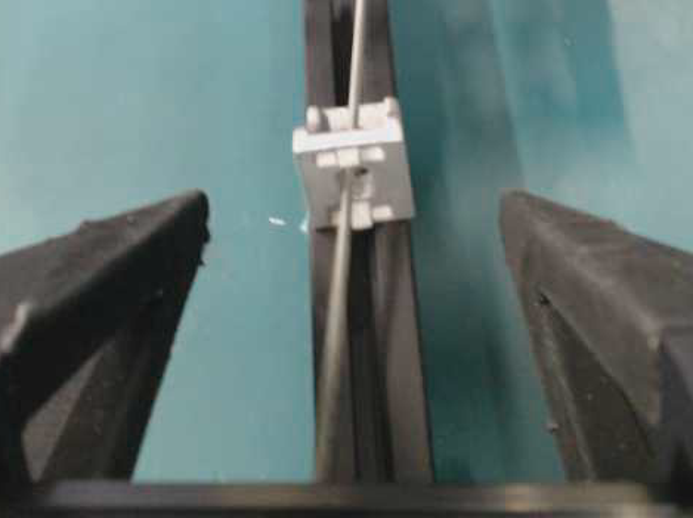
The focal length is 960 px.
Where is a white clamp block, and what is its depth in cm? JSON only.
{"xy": [328, 148], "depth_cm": 16.4}
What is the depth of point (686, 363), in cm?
7.3
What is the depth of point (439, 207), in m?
0.229
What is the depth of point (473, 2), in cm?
26.5
